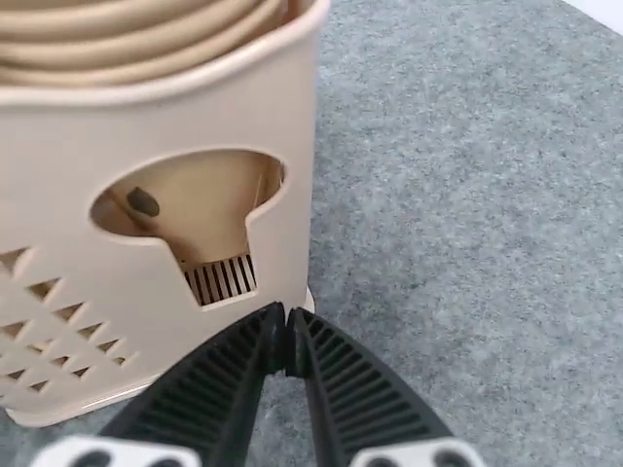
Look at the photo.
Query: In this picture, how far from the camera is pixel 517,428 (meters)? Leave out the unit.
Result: 0.190
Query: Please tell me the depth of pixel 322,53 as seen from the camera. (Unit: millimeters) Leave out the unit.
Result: 331
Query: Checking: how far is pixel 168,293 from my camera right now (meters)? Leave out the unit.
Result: 0.151
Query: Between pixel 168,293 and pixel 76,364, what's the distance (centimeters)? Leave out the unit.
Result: 5.2
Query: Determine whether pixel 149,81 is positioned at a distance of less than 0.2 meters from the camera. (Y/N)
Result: Y
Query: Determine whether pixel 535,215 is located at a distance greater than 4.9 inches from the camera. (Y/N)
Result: Y
